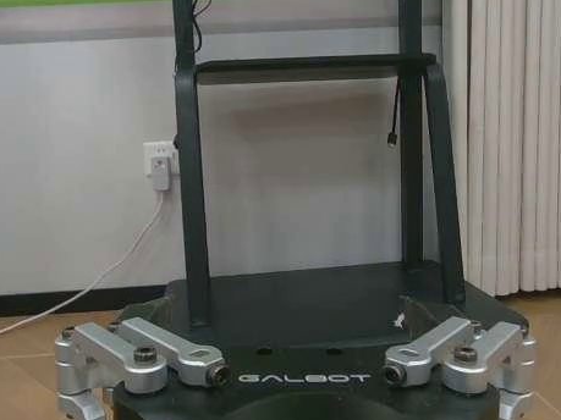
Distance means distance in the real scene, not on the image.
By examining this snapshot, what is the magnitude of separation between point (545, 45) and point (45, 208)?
1.236 metres

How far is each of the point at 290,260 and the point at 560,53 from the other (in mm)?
796

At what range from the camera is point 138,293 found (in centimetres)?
125.1

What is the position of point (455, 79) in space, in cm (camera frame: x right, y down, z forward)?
(39.3, -29.3, 108.4)

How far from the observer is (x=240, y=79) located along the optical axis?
1030 millimetres

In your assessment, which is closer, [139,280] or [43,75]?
[43,75]

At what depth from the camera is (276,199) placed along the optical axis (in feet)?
4.032

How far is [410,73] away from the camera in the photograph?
1071 mm

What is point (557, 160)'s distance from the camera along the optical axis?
1130 millimetres

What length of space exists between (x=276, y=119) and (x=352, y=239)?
37.2 cm

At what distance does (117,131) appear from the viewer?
115.6cm

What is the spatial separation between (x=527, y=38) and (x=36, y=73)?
1135 mm

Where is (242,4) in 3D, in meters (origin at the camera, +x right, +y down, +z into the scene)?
(-0.091, -0.494, 1.135)

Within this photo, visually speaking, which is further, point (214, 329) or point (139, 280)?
point (139, 280)

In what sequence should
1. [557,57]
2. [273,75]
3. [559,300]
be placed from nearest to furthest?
[273,75] < [557,57] < [559,300]

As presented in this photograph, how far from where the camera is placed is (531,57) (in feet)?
3.550

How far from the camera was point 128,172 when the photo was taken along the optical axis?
117.7cm

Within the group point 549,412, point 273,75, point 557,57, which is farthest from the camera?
point 557,57

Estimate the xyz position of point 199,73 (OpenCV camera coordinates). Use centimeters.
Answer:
(-15.3, -25.9, 90.1)

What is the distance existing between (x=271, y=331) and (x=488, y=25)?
0.808 m

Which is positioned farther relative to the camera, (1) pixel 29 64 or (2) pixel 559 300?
(2) pixel 559 300

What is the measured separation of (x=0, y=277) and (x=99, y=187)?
0.347m

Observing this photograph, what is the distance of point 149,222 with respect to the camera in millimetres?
1204
